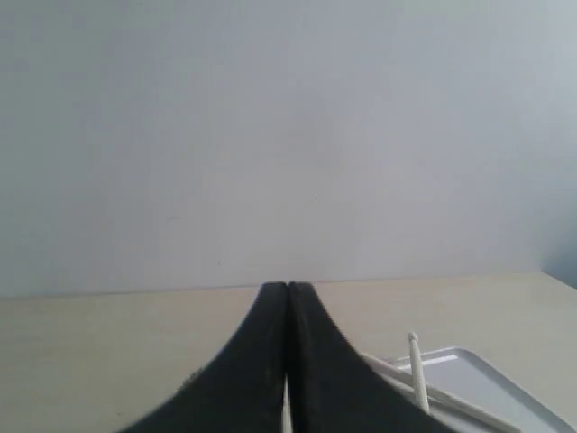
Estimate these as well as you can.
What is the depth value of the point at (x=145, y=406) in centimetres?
It's about 47.7 cm away.
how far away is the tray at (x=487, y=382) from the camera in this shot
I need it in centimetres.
The camera is 60.7 cm from the tray at (x=487, y=382).
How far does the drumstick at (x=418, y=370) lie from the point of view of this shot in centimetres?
Maybe 56.4 cm.
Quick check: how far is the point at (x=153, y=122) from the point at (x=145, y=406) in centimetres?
Best guess: 35.6 cm.
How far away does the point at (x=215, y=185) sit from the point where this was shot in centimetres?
The depth is 68.4 cm.
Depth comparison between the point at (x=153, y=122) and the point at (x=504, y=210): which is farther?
Looks like the point at (x=504, y=210).
